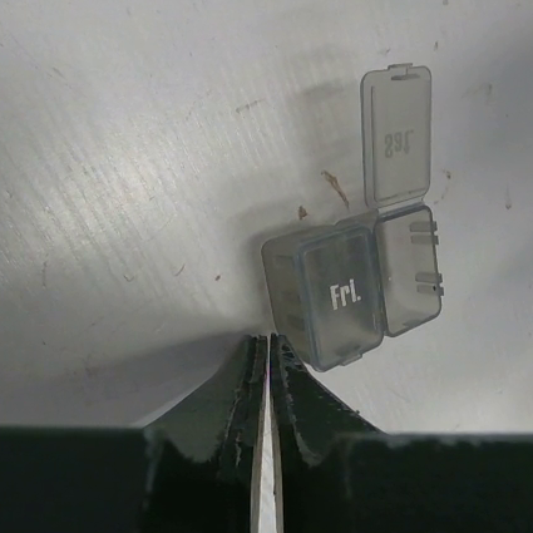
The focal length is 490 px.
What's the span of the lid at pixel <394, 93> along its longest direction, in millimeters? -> It's about 39 mm long.
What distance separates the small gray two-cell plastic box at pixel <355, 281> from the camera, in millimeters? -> It's roughly 143 mm from the lens.
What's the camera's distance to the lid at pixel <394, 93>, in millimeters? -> It's 136 mm away.
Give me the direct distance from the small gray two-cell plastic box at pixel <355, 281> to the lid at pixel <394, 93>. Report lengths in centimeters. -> That's roughly 5.4 cm.
